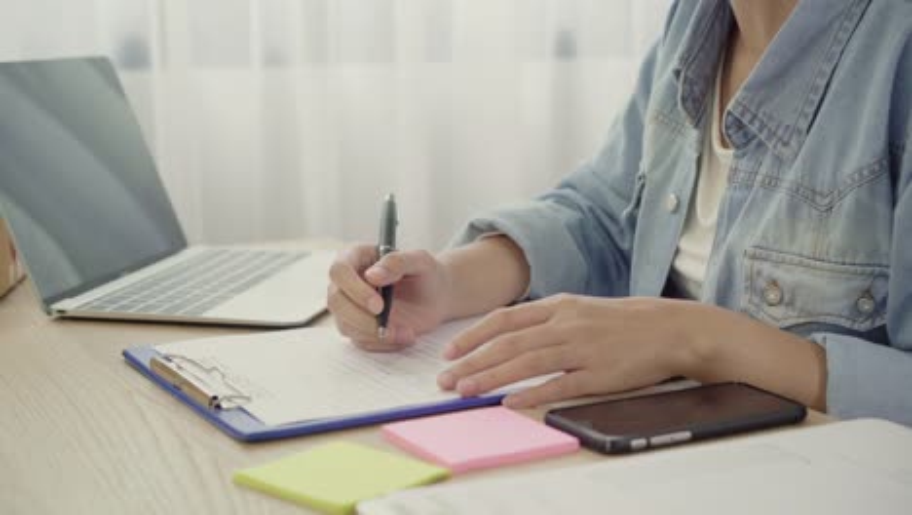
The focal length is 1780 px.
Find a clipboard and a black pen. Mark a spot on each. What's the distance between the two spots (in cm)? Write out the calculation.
Clipboard: pixel (279, 432), depth ≈ 106.5 cm
Black pen: pixel (382, 250), depth ≈ 133.5 cm
Gap across the image ≈ 12.1 cm
Depth gap = 133.5 − 106.5 = 27.0 cm
Straight-line distance = √(gap across the image² + depth gap²) = √(12.1² + 27.0²) = 29.6 cm
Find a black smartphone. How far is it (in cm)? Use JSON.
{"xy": [675, 416], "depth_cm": 107.1}
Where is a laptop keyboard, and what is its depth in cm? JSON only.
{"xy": [197, 283], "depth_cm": 151.6}
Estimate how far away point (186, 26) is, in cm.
207.6
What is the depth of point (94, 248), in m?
1.510
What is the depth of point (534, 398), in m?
1.116
